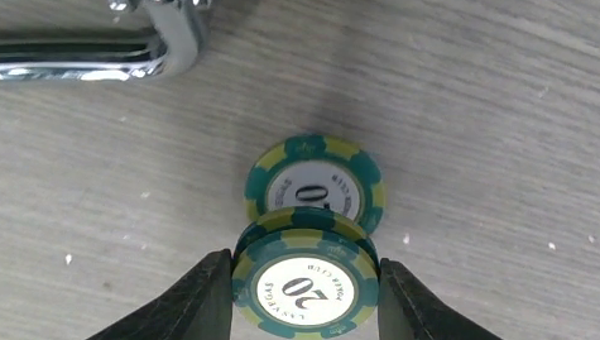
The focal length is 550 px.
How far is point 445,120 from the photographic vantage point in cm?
14.4

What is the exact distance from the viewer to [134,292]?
6.96 inches

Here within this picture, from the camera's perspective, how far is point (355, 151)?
0.481ft

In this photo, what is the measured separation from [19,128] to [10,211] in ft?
0.10

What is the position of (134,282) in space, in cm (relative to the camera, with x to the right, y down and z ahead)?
(-5.3, 3.6, 17.5)

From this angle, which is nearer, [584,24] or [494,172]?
[584,24]

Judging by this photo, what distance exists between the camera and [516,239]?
0.534ft

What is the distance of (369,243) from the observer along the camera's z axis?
0.14 metres

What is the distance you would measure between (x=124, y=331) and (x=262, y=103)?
7.2 centimetres

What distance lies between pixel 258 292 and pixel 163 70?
6.1 cm

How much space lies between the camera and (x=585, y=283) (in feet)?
0.56

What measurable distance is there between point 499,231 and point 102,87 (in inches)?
4.67

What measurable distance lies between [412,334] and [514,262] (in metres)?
0.09

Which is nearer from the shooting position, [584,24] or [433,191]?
[584,24]

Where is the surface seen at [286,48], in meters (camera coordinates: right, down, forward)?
(-0.003, -0.029, 0.136)

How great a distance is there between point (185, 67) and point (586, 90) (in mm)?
101

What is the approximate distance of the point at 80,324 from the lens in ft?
0.61

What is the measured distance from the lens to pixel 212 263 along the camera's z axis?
0.13m

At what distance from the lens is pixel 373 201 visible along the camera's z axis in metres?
0.15

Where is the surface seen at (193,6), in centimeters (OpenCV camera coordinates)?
(-2.0, -3.1, 10.7)

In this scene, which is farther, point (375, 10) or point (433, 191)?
point (433, 191)
